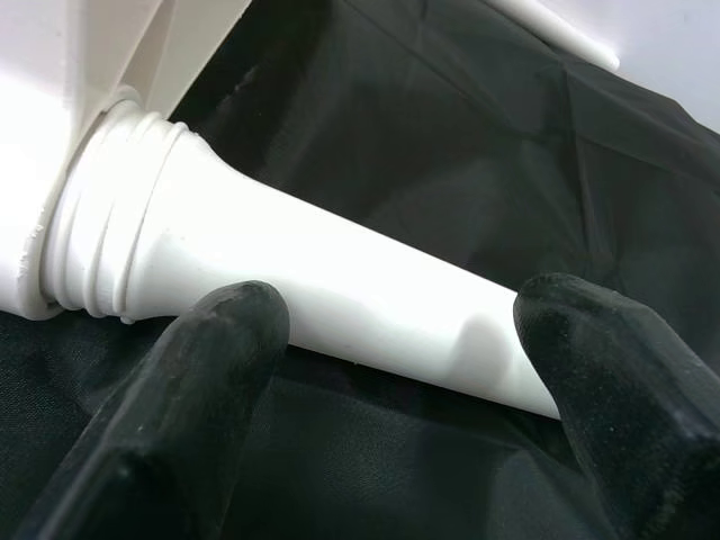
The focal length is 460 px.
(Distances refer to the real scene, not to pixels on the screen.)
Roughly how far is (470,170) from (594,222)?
0.256 ft

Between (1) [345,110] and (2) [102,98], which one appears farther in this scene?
(1) [345,110]

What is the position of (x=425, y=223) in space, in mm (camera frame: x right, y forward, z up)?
(25, 181, 18)

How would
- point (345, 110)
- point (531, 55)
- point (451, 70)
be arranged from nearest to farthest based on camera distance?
point (345, 110) → point (451, 70) → point (531, 55)

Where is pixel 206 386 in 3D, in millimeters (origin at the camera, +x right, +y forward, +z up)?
(-22, 64, -16)

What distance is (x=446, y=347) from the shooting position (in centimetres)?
12.3

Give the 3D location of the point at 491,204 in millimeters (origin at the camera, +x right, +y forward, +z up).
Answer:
(59, 211, 30)

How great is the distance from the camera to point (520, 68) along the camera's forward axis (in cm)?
36.2

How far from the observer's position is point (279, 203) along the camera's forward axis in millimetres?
114

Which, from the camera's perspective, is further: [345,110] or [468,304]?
[345,110]

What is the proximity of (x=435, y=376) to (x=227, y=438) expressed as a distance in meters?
0.072

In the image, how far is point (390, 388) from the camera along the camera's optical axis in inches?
5.14

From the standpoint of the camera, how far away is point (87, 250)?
0.275 ft

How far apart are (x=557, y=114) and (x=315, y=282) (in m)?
0.284

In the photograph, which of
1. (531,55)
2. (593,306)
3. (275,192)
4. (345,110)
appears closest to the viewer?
(593,306)

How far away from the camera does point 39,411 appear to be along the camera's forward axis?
9.0 cm

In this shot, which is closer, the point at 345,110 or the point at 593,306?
the point at 593,306

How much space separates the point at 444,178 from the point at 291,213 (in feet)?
0.365

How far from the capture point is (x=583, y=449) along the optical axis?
7.5 cm

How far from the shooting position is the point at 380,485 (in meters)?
0.112

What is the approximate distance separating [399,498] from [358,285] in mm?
53

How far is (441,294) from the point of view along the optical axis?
0.127 meters

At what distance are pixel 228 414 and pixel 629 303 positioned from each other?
0.065m
